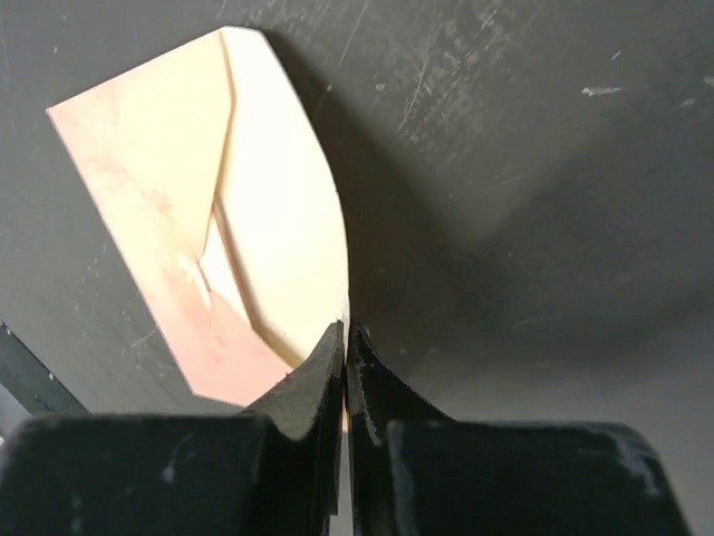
Q: How much deeper does the spot at pixel [47, 108] sit in the image than the spot at pixel [465, 230]? Report lengths in cm. Just the number.
A: 7.0
Q: I need to know: is the spot at pixel [42, 367] nearer the camera than the spot at pixel [270, 295] is?
A: No.
Q: Find the distance between the spot at pixel [551, 40] and the camera. Report lengths in cm. Just the number.
A: 9.1
Q: Report the point-to-point distance between the spot at pixel [551, 40] and the spot at pixel [465, 230]. Report lengths in cm. Just the number.
A: 4.9
